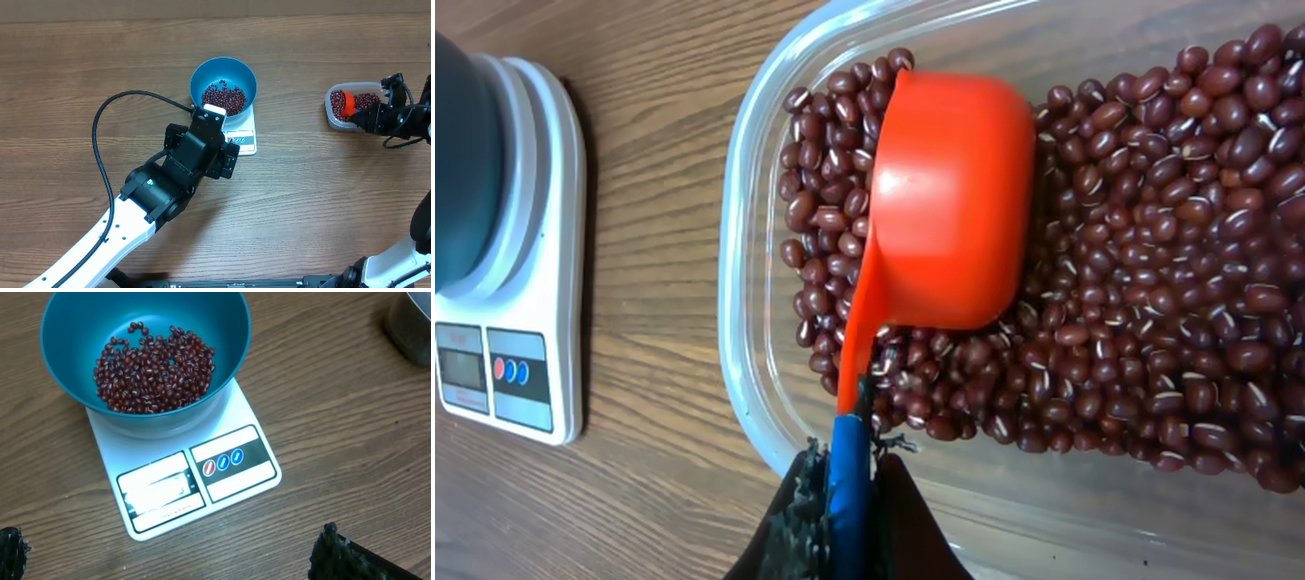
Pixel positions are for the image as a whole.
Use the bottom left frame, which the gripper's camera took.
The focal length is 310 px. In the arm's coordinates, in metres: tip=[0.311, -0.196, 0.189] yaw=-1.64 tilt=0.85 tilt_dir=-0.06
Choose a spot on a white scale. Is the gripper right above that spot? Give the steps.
White scale: pixel (191, 480)
Going straight down, the gripper lands at: (174, 556)
Offset right in the picture ≈ 0.015 m
Offset up in the picture ≈ 0.066 m
Picture right, in the arm's axes = (cos(yaw), sin(yaw)) = (cos(-1.64), sin(-1.64)) = (-0.069, -0.998)
Picture up, in the arm's axes = (-sin(yaw), cos(yaw)) = (0.998, -0.069)
Move = offset right × picture right + offset up × picture up = 0.015 × (-0.069, -0.998) + 0.066 × (0.998, -0.069) = (0.065, -0.020) m
Goal = tip + move = (0.311, -0.196) + (0.065, -0.020) = (0.376, -0.216) m
Distance to move = √(0.065² + (-0.020)²) = 0.068 m
Lined up (within 0.02 m)? 0.068 ≥ 0.02, so no
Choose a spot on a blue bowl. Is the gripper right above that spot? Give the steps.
Blue bowl: pixel (70, 333)
Going straight down, the gripper lands at: (174, 556)
Offset right in the picture ≈ -0.094 m
Offset up in the picture ≈ 0.184 m
Picture right, in the arm's axes = (cos(yaw), sin(yaw)) = (cos(-1.64), sin(-1.64)) = (-0.069, -0.998)
Picture up, in the arm's axes = (-sin(yaw), cos(yaw)) = (0.998, -0.069)
Move = offset right × picture right + offset up × picture up = -0.094 × (-0.069, -0.998) + 0.184 × (0.998, -0.069) = (0.190, 0.081) m
Goal = tip + move = (0.311, -0.196) + (0.190, 0.081) = (0.501, -0.115) m
Distance to move = √(0.190² + 0.081²) = 0.207 m
Lined up (within 0.02 m)? 0.207 ≥ 0.02, so no
